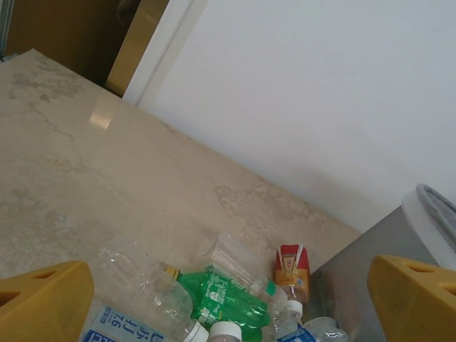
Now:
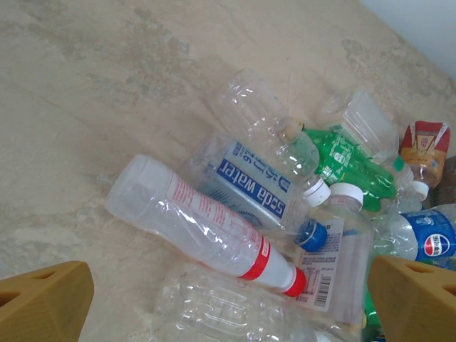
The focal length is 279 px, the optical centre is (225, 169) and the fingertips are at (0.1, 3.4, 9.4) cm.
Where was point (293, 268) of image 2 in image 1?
out of view
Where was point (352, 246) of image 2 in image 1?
out of view
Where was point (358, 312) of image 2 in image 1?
out of view
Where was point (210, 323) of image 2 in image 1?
out of view
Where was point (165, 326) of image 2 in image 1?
out of view
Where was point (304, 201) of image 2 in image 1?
out of view
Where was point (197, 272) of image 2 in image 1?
out of view
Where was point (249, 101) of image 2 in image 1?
[119, 264]
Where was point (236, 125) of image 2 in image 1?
[109, 287]
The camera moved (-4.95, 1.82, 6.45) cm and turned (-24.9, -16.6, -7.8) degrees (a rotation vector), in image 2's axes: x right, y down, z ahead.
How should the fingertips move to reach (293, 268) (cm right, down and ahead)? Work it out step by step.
In image 1: out of view, so can't triangulate
Estimated depth: about 27.2 cm
Right of the camera: about 6.7 cm
Down from the camera: about 9.8 cm
Offset = (right, down, depth) - fingertips = (6.7, 9.8, 27.2) - (0.1, 3.4, 9.4) = (6.6, 6.4, 17.8) cm
Between the fingers? no
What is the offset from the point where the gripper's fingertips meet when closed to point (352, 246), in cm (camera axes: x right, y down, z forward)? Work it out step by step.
In image 1: out of view, so can't triangulate
Estimated depth: about 26.7 cm
Right of the camera = (x - centre x) * depth / focal length = (352 - 225) * 26.7 / 279 = 12.2 cm
Down from the camera = (y - centre y) * depth / focal length = (246 - 169) * 26.7 / 279 = 7.4 cm
Offset = (right, down, depth) - fingertips = (12.2, 7.4, 26.7) - (0.1, 3.4, 9.4) = (12.1, 4.0, 17.3) cm
Between the fingers? no
